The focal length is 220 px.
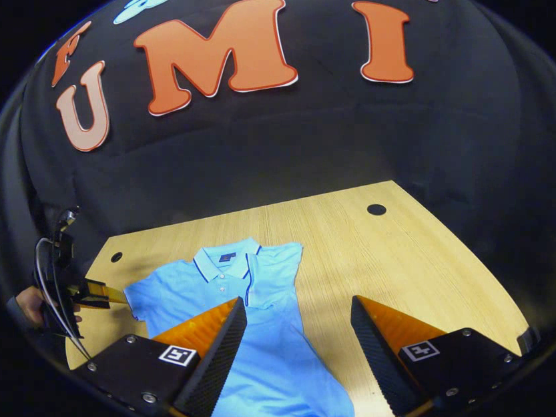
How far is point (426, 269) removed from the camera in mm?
316

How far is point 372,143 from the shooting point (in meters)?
0.51

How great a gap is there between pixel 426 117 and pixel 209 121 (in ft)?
1.86

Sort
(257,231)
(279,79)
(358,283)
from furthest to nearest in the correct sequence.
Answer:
(257,231)
(279,79)
(358,283)

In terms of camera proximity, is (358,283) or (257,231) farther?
(257,231)

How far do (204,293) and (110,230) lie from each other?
0.57 metres

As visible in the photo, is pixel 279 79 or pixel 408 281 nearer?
pixel 408 281

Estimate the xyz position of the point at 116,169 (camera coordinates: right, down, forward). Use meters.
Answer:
(-0.480, -0.131, 0.491)

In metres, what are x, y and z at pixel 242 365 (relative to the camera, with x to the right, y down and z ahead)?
(-0.057, 0.262, 0.231)

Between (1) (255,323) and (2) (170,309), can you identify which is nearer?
(1) (255,323)

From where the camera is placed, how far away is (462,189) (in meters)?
0.49

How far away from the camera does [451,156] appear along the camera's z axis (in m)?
0.47

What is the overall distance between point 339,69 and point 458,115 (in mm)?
387

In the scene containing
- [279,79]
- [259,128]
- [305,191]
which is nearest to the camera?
[279,79]

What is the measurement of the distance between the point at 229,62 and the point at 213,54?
4.5 cm

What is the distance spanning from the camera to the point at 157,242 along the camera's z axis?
22.82 inches

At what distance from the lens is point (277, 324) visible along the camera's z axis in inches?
11.65

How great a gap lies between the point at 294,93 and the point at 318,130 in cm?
12.0

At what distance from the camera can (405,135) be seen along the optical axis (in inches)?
19.19

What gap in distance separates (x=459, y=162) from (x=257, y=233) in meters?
0.64

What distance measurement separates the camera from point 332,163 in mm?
553

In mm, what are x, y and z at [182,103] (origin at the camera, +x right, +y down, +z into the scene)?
(-222, -270, 401)

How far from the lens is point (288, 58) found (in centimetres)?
34.9
